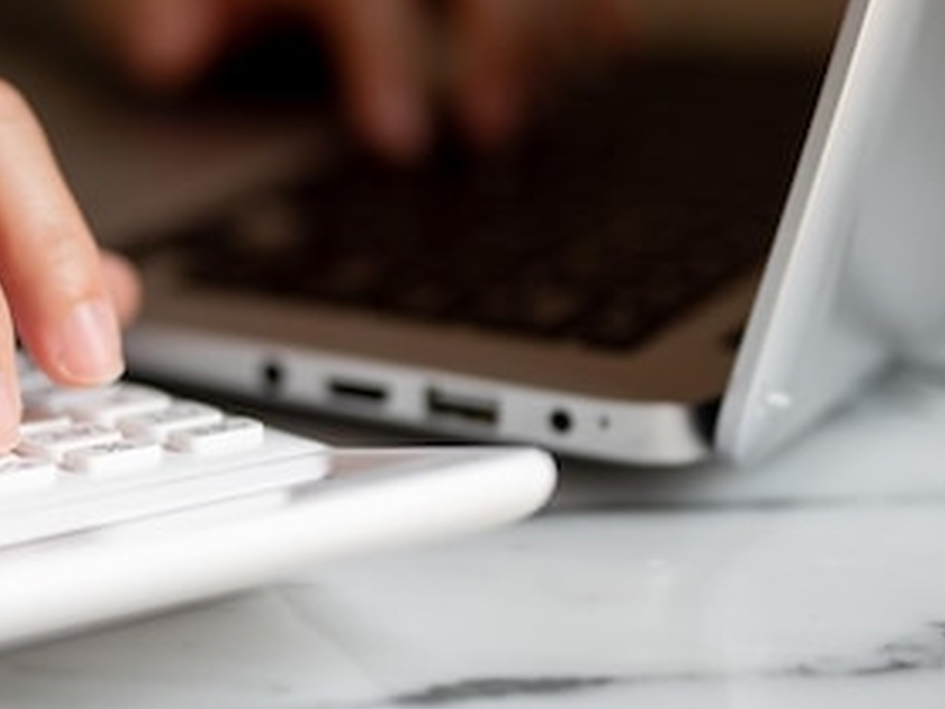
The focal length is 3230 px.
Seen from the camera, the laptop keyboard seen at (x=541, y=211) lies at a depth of 57 centimeters.
